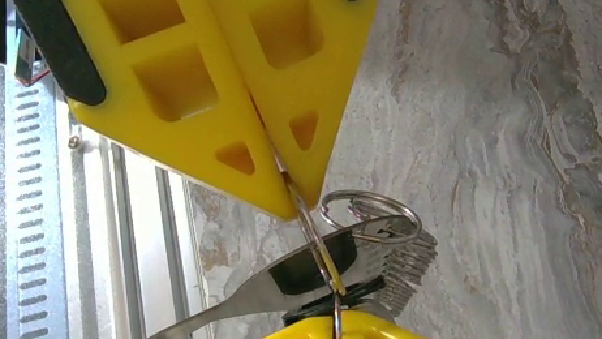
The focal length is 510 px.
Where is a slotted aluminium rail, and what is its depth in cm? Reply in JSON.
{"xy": [35, 227], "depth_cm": 35.7}
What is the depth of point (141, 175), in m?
0.370
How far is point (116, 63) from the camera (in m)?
0.076
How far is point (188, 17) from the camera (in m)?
0.077
